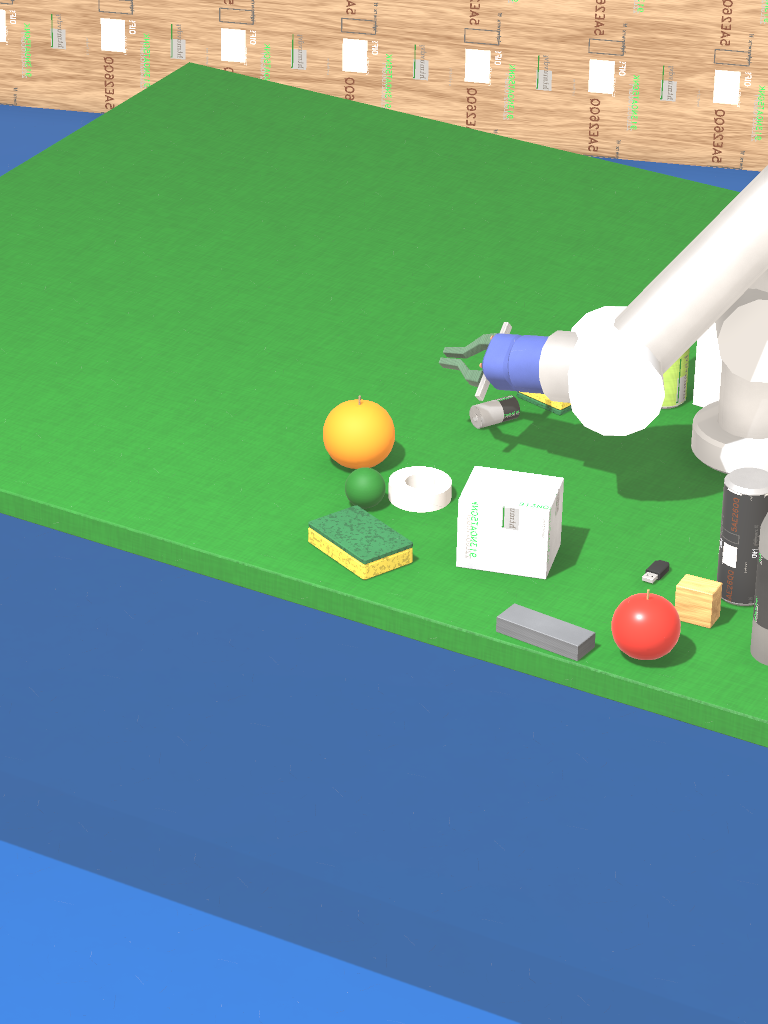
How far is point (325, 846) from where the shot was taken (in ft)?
14.54

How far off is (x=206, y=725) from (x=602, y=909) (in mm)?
635

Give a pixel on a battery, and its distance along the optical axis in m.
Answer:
(494, 411), 3.912 m

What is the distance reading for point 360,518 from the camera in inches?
145.22

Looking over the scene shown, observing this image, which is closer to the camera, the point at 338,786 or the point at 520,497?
the point at 520,497

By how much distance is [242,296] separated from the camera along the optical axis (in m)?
4.20

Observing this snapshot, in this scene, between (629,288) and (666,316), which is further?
(629,288)

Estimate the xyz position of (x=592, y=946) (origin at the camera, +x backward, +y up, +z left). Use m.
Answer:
(-4.260, -0.517, -0.248)

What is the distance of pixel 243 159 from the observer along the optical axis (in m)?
4.55

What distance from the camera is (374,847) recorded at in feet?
14.54

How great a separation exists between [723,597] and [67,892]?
109.8 centimetres

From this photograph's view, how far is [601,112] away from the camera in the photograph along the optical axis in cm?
627.1

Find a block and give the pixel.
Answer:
(698, 600)

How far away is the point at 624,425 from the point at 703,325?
132mm

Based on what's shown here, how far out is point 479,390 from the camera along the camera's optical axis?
3.78m

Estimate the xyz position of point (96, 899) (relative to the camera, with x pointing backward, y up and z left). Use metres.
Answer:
(-4.324, -0.468, 0.347)

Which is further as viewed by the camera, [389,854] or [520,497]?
[389,854]

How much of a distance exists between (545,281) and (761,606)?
0.87 m

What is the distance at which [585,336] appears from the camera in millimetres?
3698
